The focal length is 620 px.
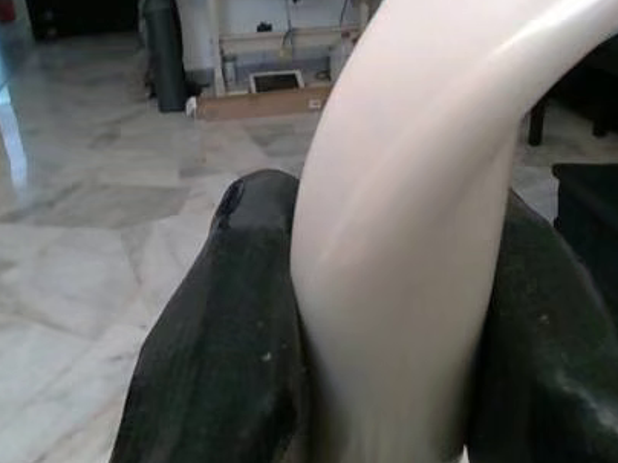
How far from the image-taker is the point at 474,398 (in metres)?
0.072

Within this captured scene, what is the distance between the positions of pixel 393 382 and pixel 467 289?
0.012 m

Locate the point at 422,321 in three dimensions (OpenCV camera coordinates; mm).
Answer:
(11, 9, 62)

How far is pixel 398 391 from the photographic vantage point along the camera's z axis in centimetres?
6.6

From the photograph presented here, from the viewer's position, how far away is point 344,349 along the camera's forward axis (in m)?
0.063

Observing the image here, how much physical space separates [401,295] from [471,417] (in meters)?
0.022

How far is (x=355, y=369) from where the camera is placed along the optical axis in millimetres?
65

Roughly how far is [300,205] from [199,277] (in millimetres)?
14

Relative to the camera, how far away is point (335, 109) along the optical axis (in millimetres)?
62

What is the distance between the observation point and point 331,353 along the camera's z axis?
6.4 cm

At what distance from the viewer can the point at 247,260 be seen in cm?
6.7

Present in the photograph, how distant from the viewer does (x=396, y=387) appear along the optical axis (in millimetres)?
66

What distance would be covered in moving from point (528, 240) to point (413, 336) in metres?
0.020

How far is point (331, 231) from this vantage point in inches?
2.34

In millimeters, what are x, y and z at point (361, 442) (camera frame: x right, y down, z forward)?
(6, 23, 70)

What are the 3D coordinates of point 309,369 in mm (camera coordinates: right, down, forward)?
(0, 14, 67)

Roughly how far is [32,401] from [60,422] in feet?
0.297

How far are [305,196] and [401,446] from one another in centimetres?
3.0
